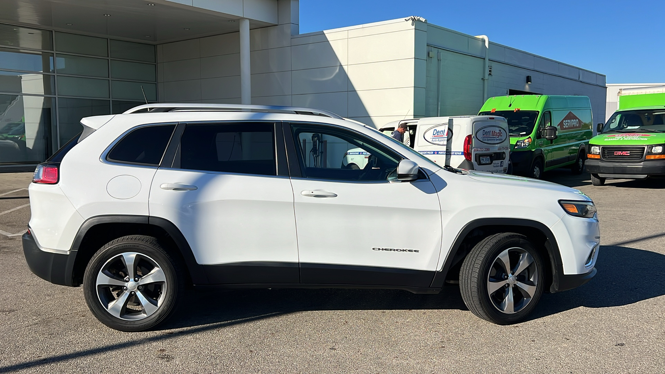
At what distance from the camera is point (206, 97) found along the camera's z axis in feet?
71.9

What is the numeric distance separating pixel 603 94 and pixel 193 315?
3250cm

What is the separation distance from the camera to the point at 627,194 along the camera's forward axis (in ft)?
42.5

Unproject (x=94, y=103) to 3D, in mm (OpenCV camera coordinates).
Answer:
(-9735, -3403, 22234)

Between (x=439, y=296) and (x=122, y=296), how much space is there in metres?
2.86

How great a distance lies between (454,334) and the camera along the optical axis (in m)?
4.26

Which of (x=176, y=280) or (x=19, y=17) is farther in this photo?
(x=19, y=17)

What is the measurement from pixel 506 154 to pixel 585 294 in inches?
298

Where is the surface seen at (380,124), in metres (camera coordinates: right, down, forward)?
(1.53, -2.00, 17.39)

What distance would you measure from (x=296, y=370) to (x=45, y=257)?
7.38ft

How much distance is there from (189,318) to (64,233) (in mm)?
1231

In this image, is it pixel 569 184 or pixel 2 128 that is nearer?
pixel 569 184

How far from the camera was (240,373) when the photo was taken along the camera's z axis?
3.58 metres

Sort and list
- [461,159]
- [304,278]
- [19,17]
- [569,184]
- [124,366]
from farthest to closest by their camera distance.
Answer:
[19,17], [569,184], [461,159], [304,278], [124,366]

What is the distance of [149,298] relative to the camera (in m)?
4.34

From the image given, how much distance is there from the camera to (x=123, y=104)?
23172 millimetres

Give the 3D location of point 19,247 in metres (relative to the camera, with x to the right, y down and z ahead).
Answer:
(-4.26, 0.82, 7.41)

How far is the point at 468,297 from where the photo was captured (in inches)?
174

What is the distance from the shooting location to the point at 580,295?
5234 millimetres

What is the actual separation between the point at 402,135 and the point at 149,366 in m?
8.80

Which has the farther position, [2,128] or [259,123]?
[2,128]

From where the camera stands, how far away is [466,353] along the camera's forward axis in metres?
3.90

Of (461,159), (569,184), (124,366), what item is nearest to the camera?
(124,366)
